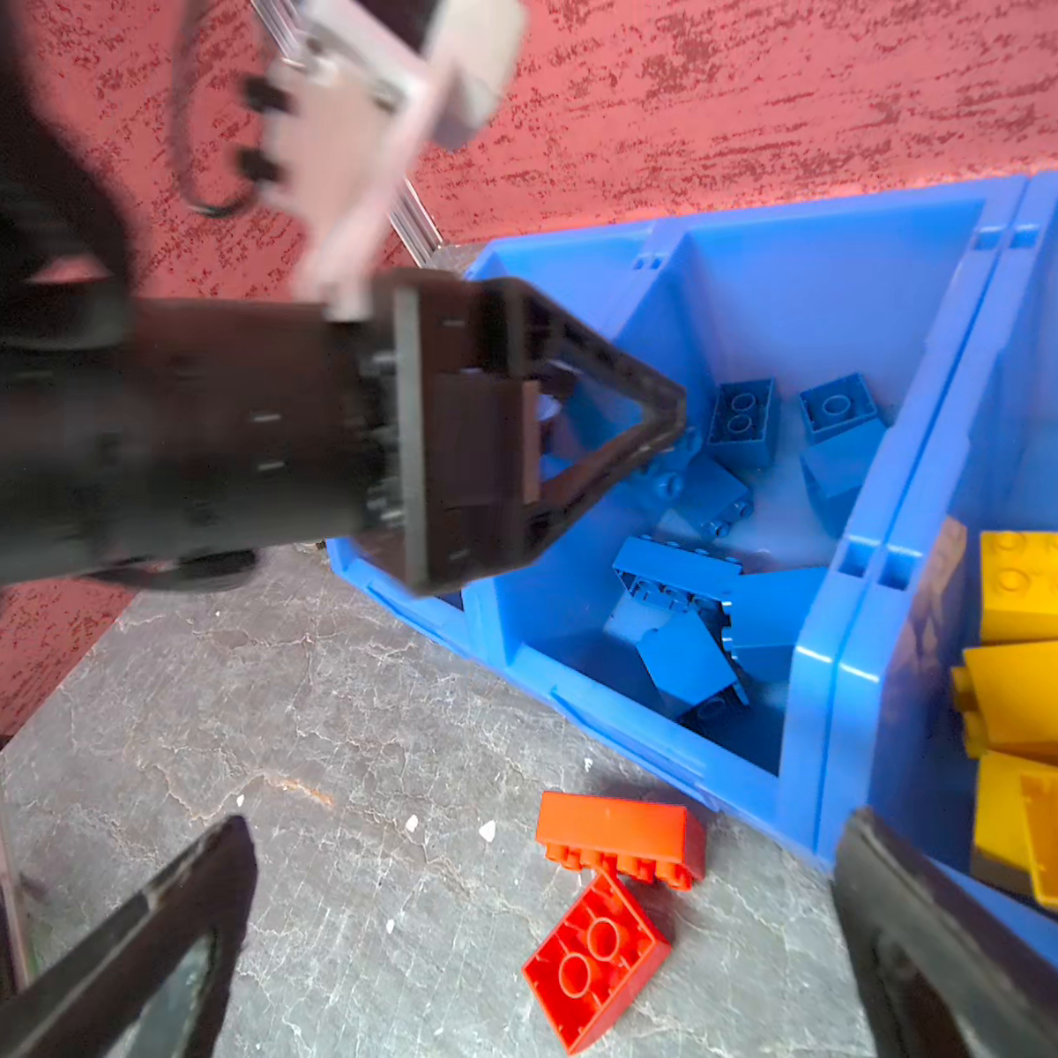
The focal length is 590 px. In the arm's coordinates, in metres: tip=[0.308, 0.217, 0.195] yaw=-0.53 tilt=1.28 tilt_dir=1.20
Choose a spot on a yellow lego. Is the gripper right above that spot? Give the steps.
Yellow lego: pixel (1036, 567)
Spot straight below the gripper: (771, 1015)
Error right in the image ~ 0.130 m
Error up in the image ~ 0.108 m
Image right, in the arm's axes = (cos(yaw), sin(yaw)) = (cos(-0.53), sin(-0.53)) = (0.863, -0.506)
Image up, in the arm's axes = (-sin(yaw), cos(yaw)) = (0.506, 0.863)
Move = error right * image right + error up * image up = 0.130 * (0.863, -0.506) + 0.108 * (0.506, 0.863) = (0.167, 0.027) m
New position = tip + move = (0.308, 0.217) + (0.167, 0.027) = (0.475, 0.244) m
Length of the move = sqrt(0.167**2 + 0.027**2) = 0.169 m
Lined up (within 0.02 m)? 0.169 >= 0.02, so no
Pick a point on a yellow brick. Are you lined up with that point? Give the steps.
Yellow brick: pixel (1042, 703)
Spot straight below the gripper: (771, 1015)
Error right in the image ~ 0.113 m
Error up in the image ~ 0.067 m
Image right, in the arm's axes = (cos(yaw), sin(yaw)) = (cos(-0.53), sin(-0.53)) = (0.863, -0.506)
Image up, in the arm's axes = (-sin(yaw), cos(yaw)) = (0.506, 0.863)
Move = error right * image right + error up * image up = 0.113 * (0.863, -0.506) + 0.067 * (0.506, 0.863) = (0.131, 0.001) m
New position = tip + move = (0.308, 0.217) + (0.131, 0.001) = (0.439, 0.218) m
Length of the move = sqrt(0.131**2 + 0.001**2) = 0.131 m
Lined up (within 0.02 m)? 0.131 >= 0.02, so no
